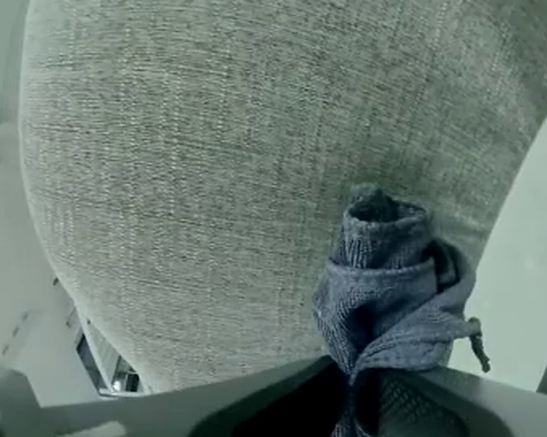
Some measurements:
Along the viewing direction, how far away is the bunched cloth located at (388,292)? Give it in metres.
0.085

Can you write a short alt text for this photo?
A gripper holds a bunched blue-grey cloth against a pale woven fabric surface.

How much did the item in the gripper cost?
Can't tell from the photo.

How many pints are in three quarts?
Six pints.

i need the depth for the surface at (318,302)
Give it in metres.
0.100

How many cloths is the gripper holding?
The gripper is holding one cloth.

